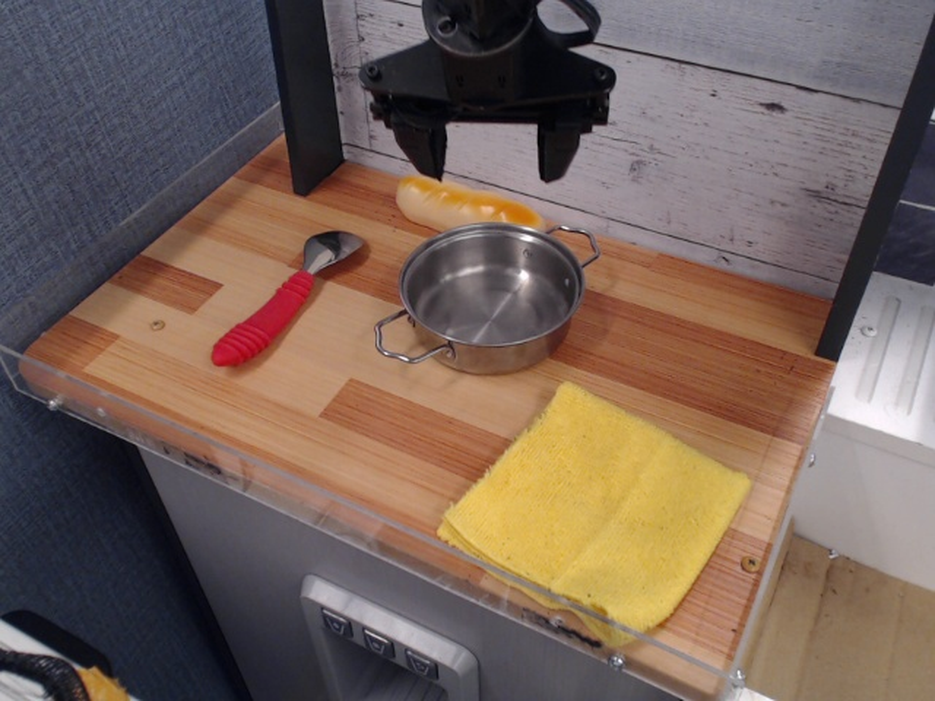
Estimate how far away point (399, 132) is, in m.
0.372
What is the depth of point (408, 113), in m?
0.367
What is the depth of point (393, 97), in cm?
36.6
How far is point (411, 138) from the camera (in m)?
0.376
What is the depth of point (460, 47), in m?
0.305
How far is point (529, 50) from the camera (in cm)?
35.4
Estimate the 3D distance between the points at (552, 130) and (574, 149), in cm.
1.7
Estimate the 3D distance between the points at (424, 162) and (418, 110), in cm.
3.3
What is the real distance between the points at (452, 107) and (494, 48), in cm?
6.8
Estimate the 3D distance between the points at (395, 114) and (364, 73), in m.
0.021
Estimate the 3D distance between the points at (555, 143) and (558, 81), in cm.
3.0
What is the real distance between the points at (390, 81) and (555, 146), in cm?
7.4
